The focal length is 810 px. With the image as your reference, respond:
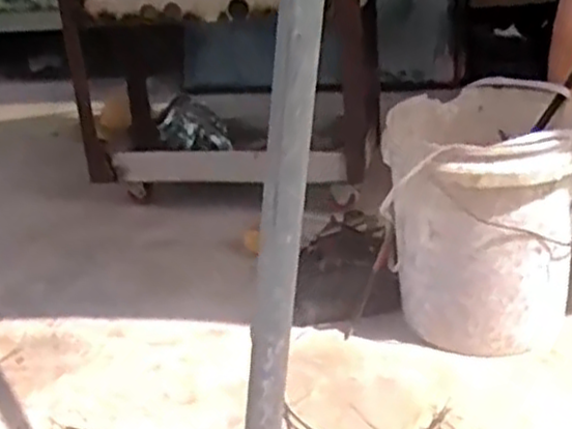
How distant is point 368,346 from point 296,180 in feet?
2.702

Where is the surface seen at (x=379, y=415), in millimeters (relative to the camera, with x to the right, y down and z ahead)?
(150, 321, 1306)

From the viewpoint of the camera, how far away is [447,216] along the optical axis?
124.0 centimetres

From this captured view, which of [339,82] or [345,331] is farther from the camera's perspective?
[339,82]

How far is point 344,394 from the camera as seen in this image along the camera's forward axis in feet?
4.399

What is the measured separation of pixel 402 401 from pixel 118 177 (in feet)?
3.232

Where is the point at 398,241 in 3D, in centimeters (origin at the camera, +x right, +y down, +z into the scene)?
(19.0, 4.7, 138.1)

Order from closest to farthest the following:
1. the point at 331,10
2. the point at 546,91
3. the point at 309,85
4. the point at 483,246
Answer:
the point at 309,85
the point at 483,246
the point at 546,91
the point at 331,10

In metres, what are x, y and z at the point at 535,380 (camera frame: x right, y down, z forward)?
(0.391, 0.261, 1.288)

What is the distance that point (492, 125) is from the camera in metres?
1.456

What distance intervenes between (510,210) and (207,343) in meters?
0.610

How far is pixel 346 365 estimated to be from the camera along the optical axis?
137.2 cm

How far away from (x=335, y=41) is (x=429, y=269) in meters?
0.663

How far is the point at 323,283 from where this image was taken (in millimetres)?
1512

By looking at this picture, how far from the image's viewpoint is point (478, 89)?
1.413m

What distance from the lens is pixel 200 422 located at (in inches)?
52.14

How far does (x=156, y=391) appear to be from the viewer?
1.392m

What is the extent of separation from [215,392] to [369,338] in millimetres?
293

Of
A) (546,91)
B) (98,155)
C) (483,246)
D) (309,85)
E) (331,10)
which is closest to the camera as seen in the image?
(309,85)

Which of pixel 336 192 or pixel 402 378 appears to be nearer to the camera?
pixel 402 378

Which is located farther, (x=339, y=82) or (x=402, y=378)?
(x=339, y=82)

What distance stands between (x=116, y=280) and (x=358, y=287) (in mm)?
538

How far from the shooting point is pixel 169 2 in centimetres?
172.1
